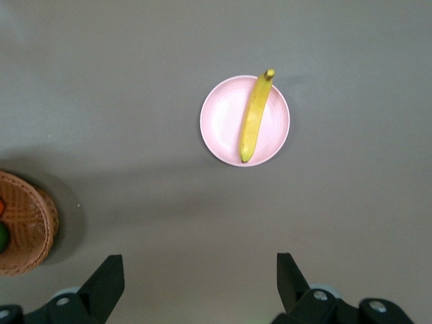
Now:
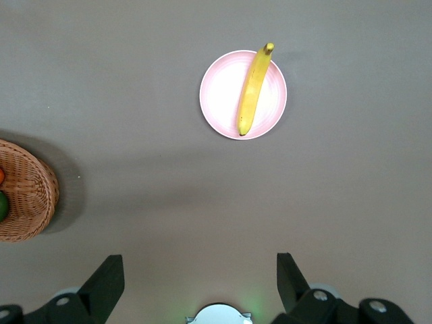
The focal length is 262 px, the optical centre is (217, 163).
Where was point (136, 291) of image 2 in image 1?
[138, 323]
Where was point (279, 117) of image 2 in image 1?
[282, 142]
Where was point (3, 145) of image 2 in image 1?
[2, 176]
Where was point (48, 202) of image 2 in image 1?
[47, 232]
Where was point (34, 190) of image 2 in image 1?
[34, 220]
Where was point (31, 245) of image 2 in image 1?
[30, 276]
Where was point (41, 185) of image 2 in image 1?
[40, 215]
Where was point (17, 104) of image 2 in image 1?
[18, 134]
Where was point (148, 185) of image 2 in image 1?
[149, 213]
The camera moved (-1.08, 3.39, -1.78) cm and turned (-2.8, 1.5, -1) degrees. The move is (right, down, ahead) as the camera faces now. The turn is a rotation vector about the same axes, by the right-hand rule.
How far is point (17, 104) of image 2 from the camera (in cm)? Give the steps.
In image 1: (18, 134)
Lens distortion: small
With the camera's turn undone = (18, 134) rotated by (2.8, -1.5, 1) degrees = (6, 117)
Shift in y = 117 − 104 = 13 px
Pixels from centre = 117 − 163 = -46 px
Depth = (focal length × move down − pixels from centre × move ahead) / shift = (262 × 3.39 − (-46) × (-1.78)) / 13 = (888.18 − 81.88) / 13 = 806.3 / 13 = 62.0 cm
